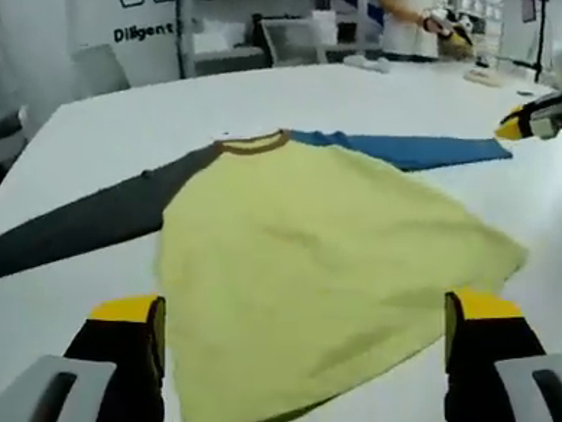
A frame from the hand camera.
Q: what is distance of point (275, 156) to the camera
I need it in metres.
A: about 0.470 metres
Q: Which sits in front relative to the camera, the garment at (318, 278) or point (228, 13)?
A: the garment at (318, 278)
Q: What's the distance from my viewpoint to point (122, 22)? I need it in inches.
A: about 75.7 inches
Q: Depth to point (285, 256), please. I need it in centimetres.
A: about 29.5 centimetres
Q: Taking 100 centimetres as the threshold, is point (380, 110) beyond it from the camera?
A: no
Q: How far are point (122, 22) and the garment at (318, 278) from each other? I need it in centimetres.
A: about 264.2 centimetres
